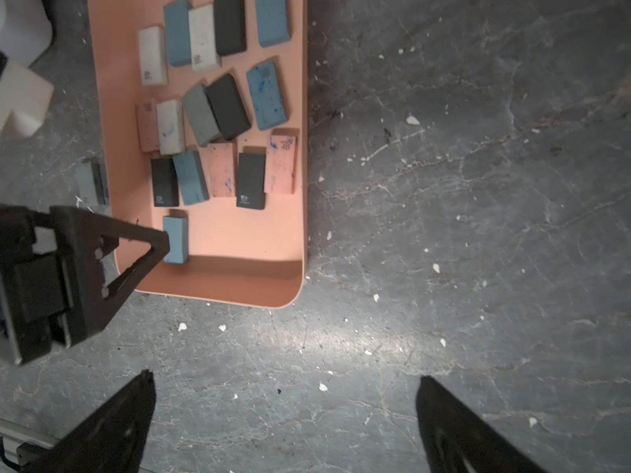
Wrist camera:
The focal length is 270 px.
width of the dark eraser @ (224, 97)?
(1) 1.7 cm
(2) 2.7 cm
2
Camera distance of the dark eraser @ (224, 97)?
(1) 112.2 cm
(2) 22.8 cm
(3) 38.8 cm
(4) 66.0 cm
2
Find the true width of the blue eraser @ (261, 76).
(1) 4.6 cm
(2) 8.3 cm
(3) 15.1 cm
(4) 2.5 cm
4
